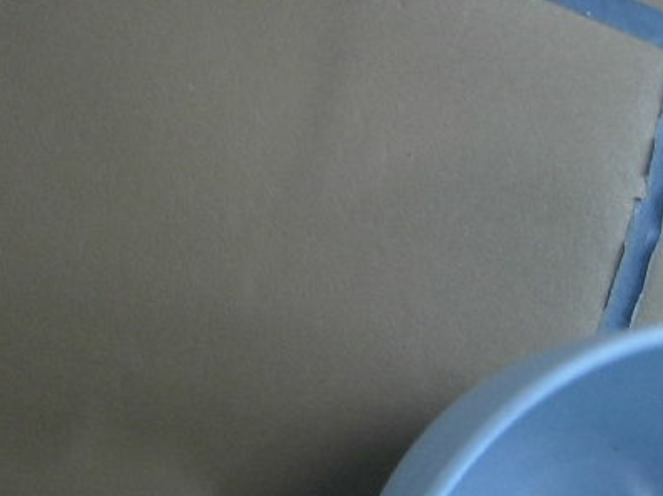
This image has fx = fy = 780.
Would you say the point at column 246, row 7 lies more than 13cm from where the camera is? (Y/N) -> Y.
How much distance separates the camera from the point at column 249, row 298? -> Its depth is about 19cm.
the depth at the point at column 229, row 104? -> Its depth is about 19cm.
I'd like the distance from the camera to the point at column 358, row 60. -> That's 20cm.
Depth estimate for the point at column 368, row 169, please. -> Approximately 20cm.
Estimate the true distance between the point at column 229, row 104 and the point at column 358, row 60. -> The distance is about 4cm.
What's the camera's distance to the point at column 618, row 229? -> It's roughly 21cm from the lens.
